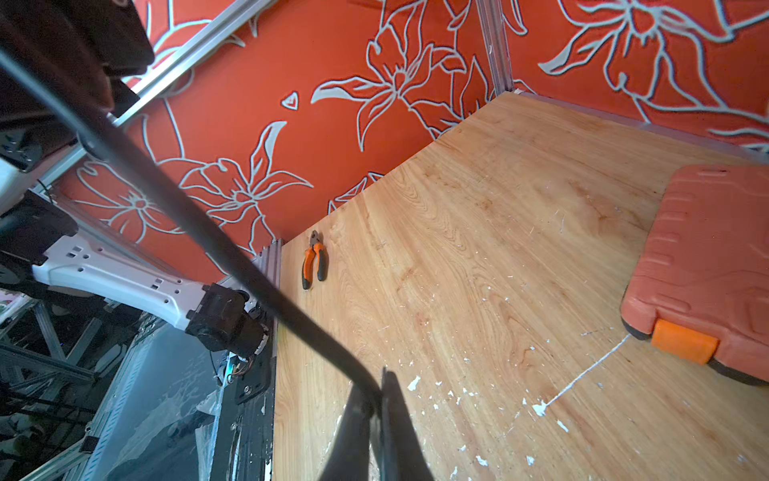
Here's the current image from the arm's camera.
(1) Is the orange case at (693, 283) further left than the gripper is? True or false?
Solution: False.
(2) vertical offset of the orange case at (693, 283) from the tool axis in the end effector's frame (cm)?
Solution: Down by 6.3 cm.
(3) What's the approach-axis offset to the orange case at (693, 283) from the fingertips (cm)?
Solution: 14.6 cm.
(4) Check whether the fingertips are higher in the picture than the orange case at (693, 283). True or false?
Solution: False.
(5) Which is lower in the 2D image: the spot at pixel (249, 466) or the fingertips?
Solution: The spot at pixel (249, 466).
